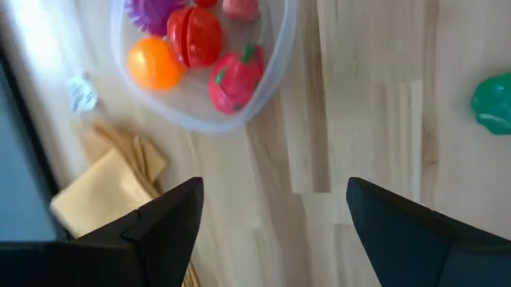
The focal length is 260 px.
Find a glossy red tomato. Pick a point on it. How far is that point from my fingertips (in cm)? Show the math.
Where the fingertips would meet: at (281, 191), depth ≈ 11.0 cm
Glossy red tomato: at (194, 29), depth ≈ 22.3 cm
Ahead = object depth - fingertip depth = 22.3 - 11.0 = 11.3 cm
Right of the fingertips ≈ -6.5 cm
Down from the fingertips ≈ -12.1 cm
Distance = √(ahead² + right² + down²) = √(11.3² + (-6.5)² + (-12.1)²) = 17.8 cm
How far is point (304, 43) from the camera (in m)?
0.24
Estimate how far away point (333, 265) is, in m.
0.31
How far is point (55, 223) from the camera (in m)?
0.37
